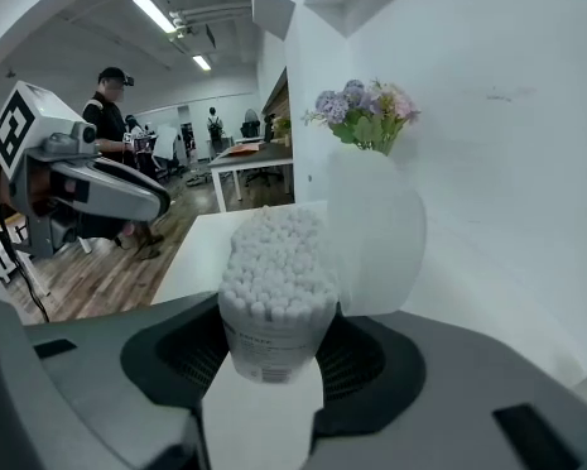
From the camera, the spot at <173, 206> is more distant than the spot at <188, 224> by 48 cm.
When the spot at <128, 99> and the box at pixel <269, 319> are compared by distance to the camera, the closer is the box at pixel <269, 319>.
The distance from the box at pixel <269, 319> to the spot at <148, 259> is 209 cm.
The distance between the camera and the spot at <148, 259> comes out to 159 cm.
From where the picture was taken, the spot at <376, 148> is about 36 cm away.
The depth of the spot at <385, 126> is 31 cm.
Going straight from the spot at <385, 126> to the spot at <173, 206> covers 313 cm.
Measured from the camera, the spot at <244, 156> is 149 cm away.
